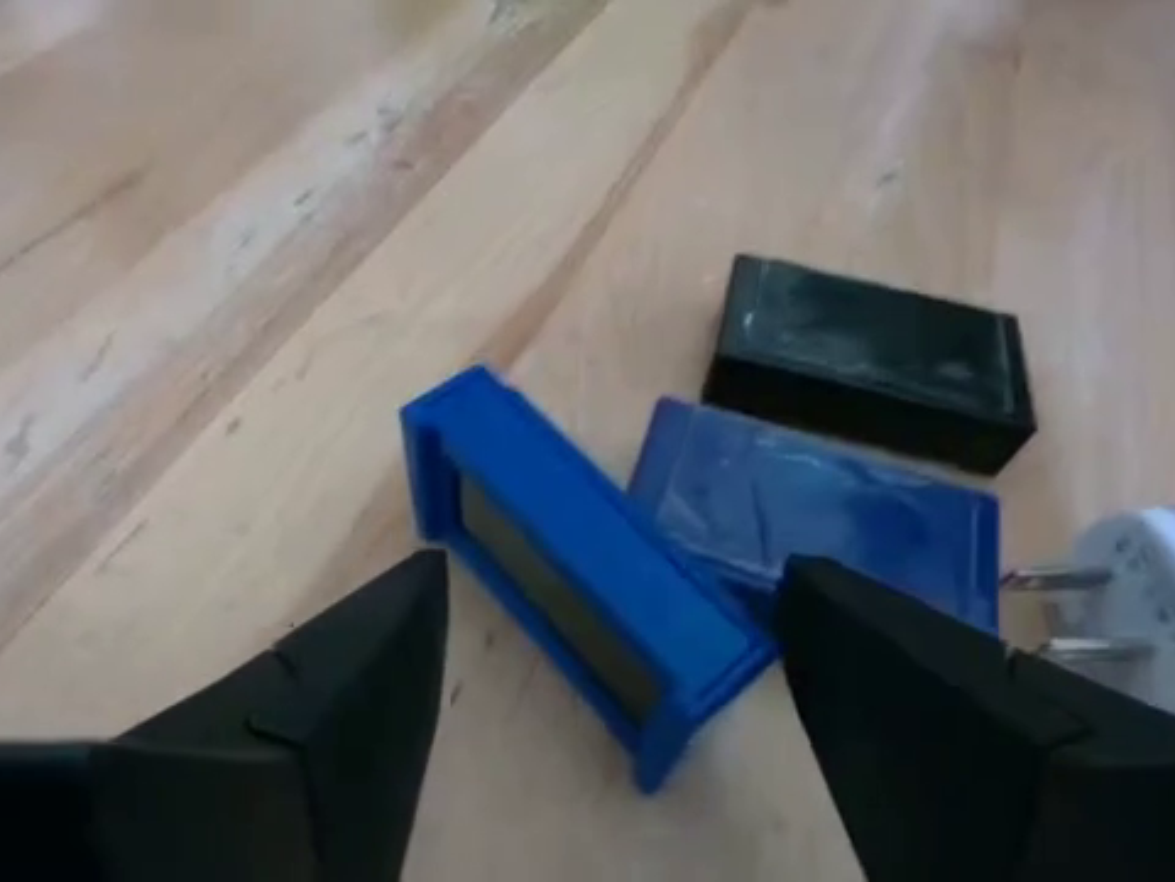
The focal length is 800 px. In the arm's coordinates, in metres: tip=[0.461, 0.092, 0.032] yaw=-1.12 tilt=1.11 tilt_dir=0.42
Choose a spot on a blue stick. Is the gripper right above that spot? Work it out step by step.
Blue stick: pixel (578, 576)
Where the gripper would land: (610, 581)
Offset right in the image ≈ -0.005 m
Offset up in the image ≈ -0.004 m
Image right, in the arm's axes = (cos(yaw), sin(yaw)) = (cos(-1.12), sin(-1.12)) = (0.436, -0.900)
Image up, in the arm's axes = (-sin(yaw), cos(yaw)) = (0.900, 0.436)
Move = offset right × image right + offset up × image up = -0.005 × (0.436, -0.900) + (-0.004) × (0.900, 0.436) = (-0.006, 0.003) m
New position = tip + move = (0.461, 0.092) + (-0.006, 0.003) = (0.455, 0.095) m
Distance to move = √((-0.006)² + 0.003²) = 0.007 m
Lined up (within 0.02 m)? 0.007 < 0.02, so yes
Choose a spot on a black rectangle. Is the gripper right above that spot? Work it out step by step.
Black rectangle: pixel (872, 363)
Where the gripper would land: (610, 581)
Offset right in the image ≈ 0.056 m
Offset up in the image ≈ 0.055 m
Image right, in the arm's axes = (cos(yaw), sin(yaw)) = (cos(-1.12), sin(-1.12)) = (0.436, -0.900)
Image up, in the arm's axes = (-sin(yaw), cos(yaw)) = (0.900, 0.436)
Move = offset right × image right + offset up × image up = 0.056 × (0.436, -0.900) + 0.055 × (0.900, 0.436) = (0.074, -0.026) m
New position = tip + move = (0.461, 0.092) + (0.074, -0.026) = (0.535, 0.066) m
Distance to move = √(0.074² + (-0.026)²) = 0.078 m
Lined up (within 0.02 m)? 0.078 ≥ 0.02, so no
